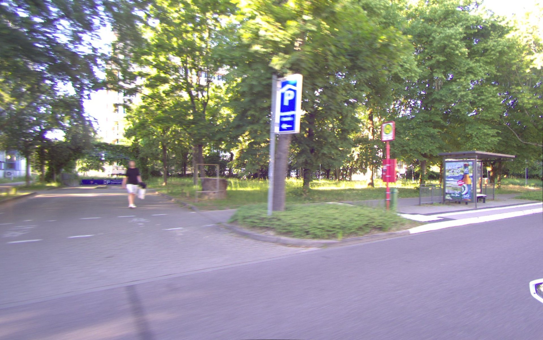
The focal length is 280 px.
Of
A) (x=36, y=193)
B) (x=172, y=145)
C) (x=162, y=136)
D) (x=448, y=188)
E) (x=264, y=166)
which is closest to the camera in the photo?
(x=448, y=188)

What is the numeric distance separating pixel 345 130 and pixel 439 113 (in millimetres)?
8961

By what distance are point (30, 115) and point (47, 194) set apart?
930 centimetres

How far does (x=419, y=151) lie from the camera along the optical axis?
2107 centimetres

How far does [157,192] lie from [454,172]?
53.0 ft

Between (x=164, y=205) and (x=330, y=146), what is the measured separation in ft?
25.4

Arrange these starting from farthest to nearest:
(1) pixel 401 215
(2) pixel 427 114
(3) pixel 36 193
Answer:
(2) pixel 427 114
(3) pixel 36 193
(1) pixel 401 215

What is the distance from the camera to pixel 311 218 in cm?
660

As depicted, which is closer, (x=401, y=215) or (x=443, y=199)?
(x=401, y=215)

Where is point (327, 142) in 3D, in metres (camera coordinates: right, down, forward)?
(2.54, -1.34, 13.22)

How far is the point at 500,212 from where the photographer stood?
10948 mm

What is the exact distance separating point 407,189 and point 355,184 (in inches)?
226

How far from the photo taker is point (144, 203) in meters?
11.2

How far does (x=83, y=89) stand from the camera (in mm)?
12804

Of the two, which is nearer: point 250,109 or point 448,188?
point 250,109

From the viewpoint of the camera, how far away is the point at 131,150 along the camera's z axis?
32.4m

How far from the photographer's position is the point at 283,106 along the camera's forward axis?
21.9ft

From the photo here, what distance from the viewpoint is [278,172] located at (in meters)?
7.27

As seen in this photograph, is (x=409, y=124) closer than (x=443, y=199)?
No

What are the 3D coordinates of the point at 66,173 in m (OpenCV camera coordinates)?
(-25.10, 0.19, 33.68)

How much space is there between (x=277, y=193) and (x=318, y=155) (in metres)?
7.80

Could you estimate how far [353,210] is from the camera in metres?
7.59

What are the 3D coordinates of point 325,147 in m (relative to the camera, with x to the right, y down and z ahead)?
(2.45, -1.13, 13.18)
